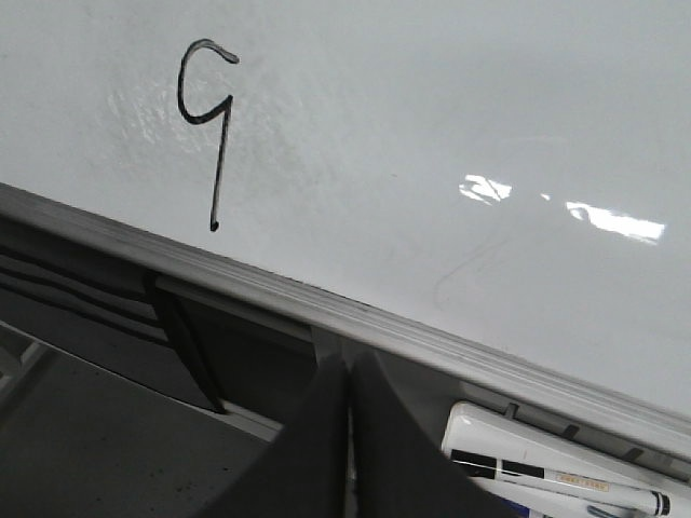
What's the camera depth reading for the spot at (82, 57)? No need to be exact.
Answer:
Depth: 31 centimetres.
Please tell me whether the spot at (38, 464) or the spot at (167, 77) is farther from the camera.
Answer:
the spot at (38, 464)
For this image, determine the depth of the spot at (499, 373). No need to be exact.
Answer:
Depth: 25 centimetres.
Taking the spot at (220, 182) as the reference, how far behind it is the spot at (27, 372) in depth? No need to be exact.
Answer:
The spot at (27, 372) sits 84 centimetres further back.
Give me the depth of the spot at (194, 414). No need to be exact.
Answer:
Roughly 110 centimetres.
